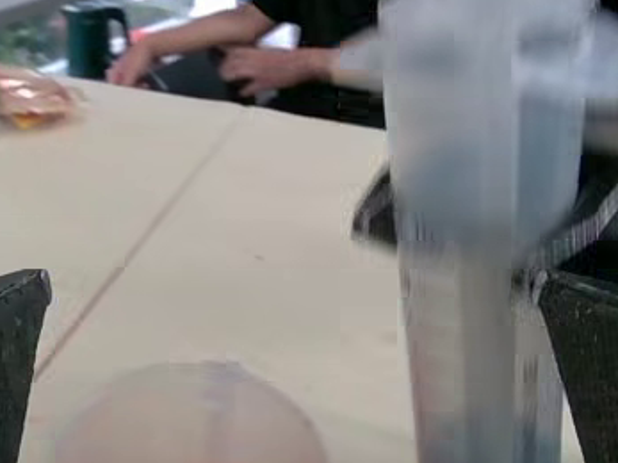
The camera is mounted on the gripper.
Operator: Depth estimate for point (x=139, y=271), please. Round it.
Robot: About 48 centimetres from the camera.
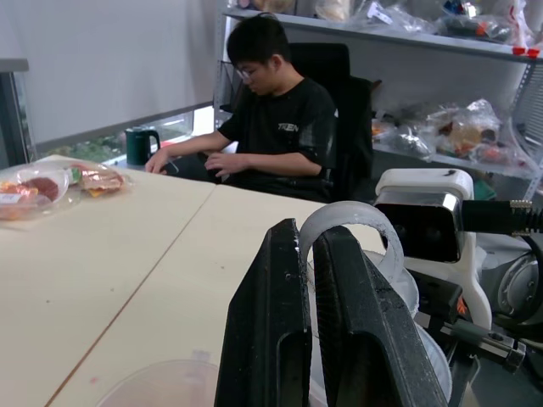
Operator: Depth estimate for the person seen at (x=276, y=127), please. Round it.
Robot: About 107 centimetres from the camera.
